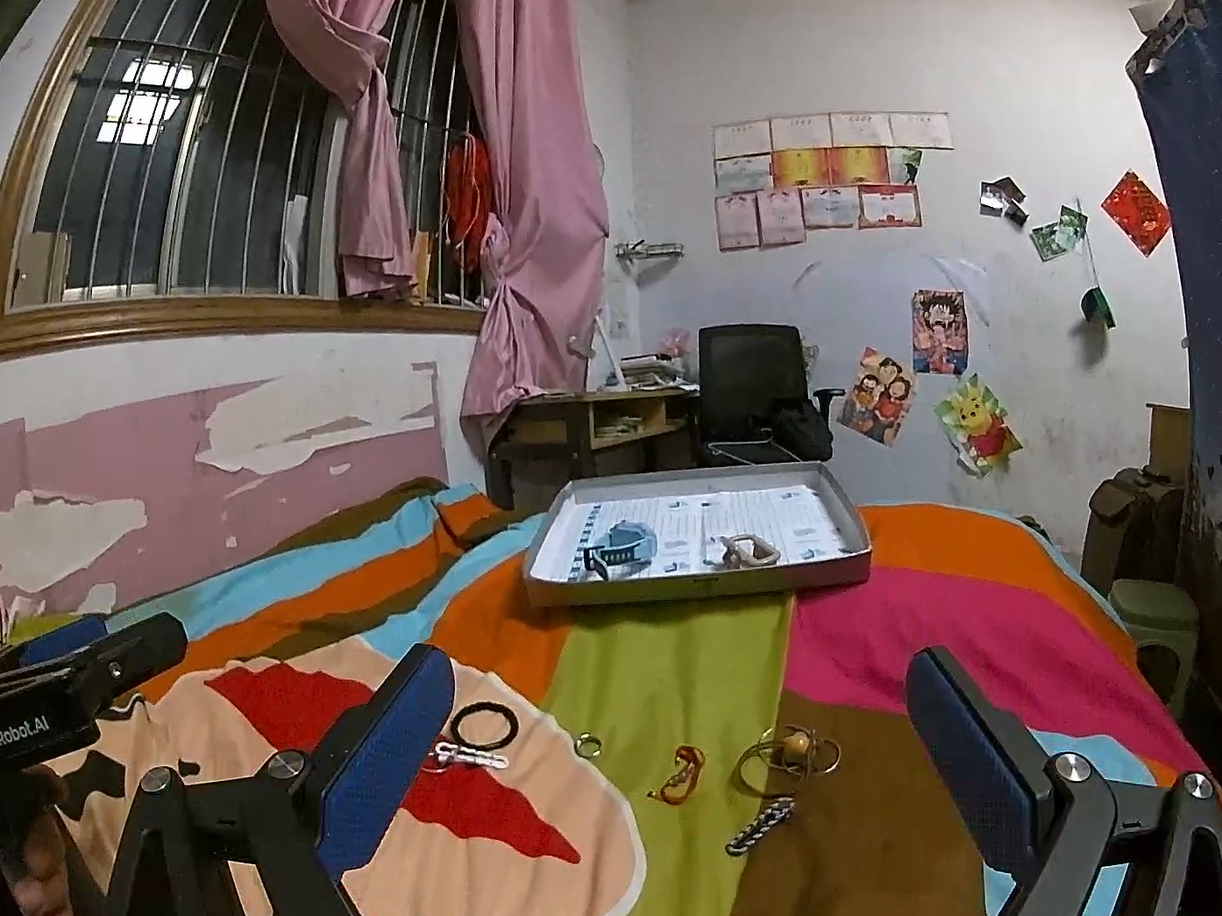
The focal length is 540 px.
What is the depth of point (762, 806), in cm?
32.3
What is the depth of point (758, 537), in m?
0.552
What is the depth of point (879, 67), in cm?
186.6
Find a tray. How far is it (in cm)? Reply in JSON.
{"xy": [698, 588], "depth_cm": 51.0}
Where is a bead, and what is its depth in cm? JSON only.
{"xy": [795, 742], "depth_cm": 36.6}
